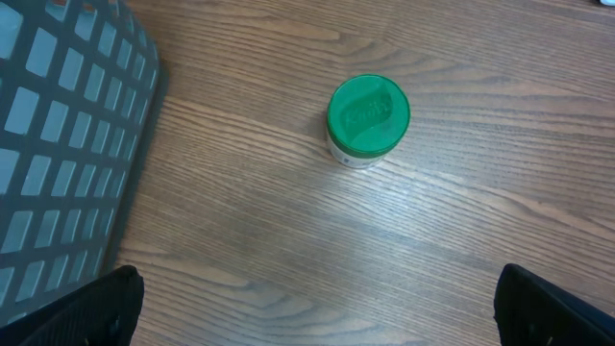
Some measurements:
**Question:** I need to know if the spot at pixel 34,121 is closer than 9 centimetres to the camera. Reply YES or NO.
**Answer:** NO

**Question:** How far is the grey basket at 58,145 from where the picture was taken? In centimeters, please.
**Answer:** 20.6

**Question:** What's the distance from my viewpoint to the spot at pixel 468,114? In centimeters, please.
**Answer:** 32.4

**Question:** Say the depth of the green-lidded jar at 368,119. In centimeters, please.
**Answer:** 24.4

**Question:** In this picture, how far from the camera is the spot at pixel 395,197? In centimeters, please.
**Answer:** 31.9

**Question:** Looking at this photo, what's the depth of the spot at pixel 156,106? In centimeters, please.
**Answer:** 34.1

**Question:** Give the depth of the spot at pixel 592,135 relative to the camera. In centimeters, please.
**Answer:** 31.2

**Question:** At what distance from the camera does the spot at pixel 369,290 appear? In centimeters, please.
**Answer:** 31.0

